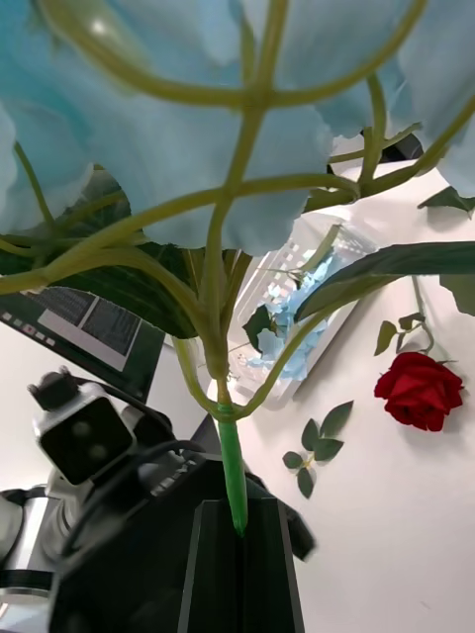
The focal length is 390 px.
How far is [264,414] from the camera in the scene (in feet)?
2.60

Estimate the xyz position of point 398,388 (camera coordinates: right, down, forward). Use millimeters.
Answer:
(190, 81, 444)

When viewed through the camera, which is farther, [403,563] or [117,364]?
[117,364]

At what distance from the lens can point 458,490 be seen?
15.69 inches

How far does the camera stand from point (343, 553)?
480 mm

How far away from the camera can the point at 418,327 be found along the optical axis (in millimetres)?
550

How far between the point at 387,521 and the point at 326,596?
0.13 m

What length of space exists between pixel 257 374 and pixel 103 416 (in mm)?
586

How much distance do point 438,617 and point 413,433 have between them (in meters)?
0.18

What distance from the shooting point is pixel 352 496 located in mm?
509

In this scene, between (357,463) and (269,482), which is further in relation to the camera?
(269,482)

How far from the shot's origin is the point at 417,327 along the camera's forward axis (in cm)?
55.1

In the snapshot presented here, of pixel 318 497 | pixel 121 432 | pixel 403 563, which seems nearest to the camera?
pixel 121 432

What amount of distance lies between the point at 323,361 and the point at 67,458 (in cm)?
56.2

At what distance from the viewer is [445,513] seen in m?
0.40

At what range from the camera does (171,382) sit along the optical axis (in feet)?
9.05

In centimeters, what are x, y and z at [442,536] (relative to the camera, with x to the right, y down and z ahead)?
(21.3, 22.2, 39.0)
